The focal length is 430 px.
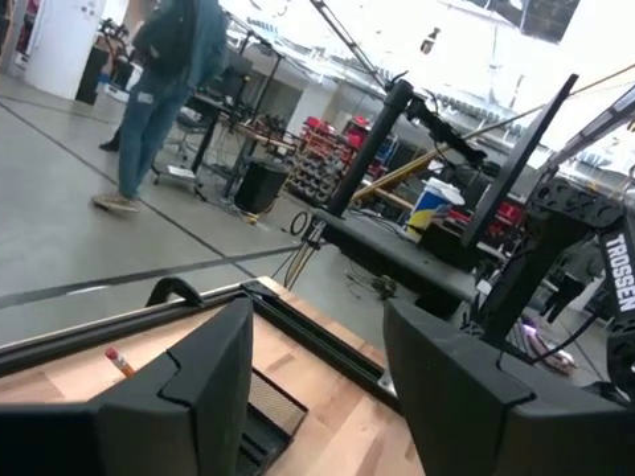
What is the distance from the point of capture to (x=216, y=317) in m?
0.090

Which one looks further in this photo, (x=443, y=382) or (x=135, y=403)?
(x=443, y=382)

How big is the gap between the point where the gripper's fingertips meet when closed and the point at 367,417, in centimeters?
59.8

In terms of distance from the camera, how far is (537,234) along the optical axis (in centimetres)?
61.6

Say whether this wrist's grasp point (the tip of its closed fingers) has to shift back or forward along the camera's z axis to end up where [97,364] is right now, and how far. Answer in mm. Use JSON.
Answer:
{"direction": "forward", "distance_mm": 360}

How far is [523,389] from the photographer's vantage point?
64 mm

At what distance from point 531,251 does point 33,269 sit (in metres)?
1.904

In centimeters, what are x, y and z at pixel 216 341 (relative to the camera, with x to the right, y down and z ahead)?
(-1.9, 1.9, 7.7)

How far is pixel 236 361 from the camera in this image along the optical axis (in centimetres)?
8.0

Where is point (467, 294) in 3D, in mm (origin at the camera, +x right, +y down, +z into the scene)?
(353, 133, 1046)

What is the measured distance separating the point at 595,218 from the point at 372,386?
0.404 meters

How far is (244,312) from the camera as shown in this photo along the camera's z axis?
0.093 meters

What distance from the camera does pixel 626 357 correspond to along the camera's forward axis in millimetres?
449

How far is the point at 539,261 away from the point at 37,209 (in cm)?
245.3

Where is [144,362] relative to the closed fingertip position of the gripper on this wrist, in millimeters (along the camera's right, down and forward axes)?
(-212, 134, 395)

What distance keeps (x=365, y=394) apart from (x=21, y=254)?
1.789 meters

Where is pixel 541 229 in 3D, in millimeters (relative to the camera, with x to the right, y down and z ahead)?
(303, -12, 606)

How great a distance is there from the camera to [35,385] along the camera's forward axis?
15.84 inches

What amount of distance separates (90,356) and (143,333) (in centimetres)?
8.7

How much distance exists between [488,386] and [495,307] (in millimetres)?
623

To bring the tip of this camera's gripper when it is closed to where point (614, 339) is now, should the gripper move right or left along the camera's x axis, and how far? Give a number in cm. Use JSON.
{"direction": "right", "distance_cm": 30.4}

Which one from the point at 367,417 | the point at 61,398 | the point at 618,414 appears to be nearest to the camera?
the point at 618,414

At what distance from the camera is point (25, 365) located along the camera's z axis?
41.4 centimetres

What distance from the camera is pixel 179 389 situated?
6.0cm

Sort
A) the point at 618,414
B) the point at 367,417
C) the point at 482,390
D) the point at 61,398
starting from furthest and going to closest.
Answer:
1. the point at 367,417
2. the point at 61,398
3. the point at 482,390
4. the point at 618,414

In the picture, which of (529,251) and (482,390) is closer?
(482,390)

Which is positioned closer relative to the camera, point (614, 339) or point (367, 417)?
point (614, 339)
